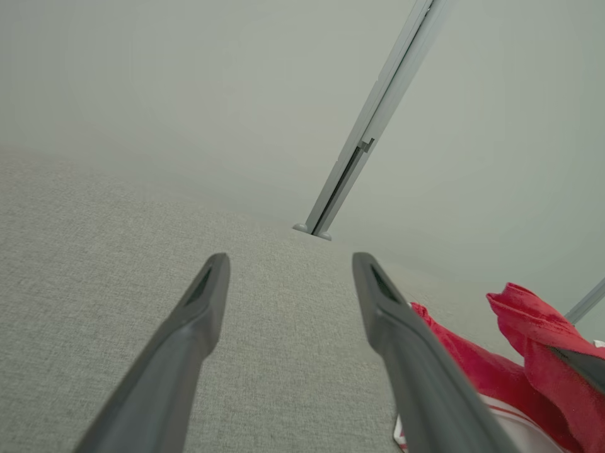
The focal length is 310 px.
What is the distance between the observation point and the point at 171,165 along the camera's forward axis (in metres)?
0.694

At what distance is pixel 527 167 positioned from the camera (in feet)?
2.582

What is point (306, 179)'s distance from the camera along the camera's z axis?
0.745m

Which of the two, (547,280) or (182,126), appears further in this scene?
(547,280)

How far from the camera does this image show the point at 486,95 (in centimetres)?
69.7

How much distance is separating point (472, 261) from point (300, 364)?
2.779 ft

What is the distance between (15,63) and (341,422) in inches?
32.22

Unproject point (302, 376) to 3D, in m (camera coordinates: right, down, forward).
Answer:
(0.000, 0.110, 0.220)

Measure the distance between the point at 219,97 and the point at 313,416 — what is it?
620 millimetres

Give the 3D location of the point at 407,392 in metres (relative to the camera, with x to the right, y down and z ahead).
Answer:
(0.022, 0.035, 0.063)

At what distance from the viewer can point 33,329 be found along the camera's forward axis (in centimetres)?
17.1

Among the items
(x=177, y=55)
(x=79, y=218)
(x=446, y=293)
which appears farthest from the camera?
(x=177, y=55)

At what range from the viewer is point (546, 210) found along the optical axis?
85.0 cm

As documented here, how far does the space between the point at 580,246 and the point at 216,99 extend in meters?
1.109

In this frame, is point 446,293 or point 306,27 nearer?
point 446,293

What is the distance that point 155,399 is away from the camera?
0.058 metres

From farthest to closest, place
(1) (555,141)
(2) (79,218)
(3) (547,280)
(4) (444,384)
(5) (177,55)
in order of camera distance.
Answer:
(3) (547,280) → (1) (555,141) → (5) (177,55) → (2) (79,218) → (4) (444,384)

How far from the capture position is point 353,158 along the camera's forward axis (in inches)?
29.35

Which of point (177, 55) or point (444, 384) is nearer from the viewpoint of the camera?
point (444, 384)

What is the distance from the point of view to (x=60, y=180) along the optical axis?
32.3 centimetres

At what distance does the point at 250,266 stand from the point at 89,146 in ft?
1.880

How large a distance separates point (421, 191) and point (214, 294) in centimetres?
78.4

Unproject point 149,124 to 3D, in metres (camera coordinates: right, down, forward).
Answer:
(-0.322, -0.216, 0.649)
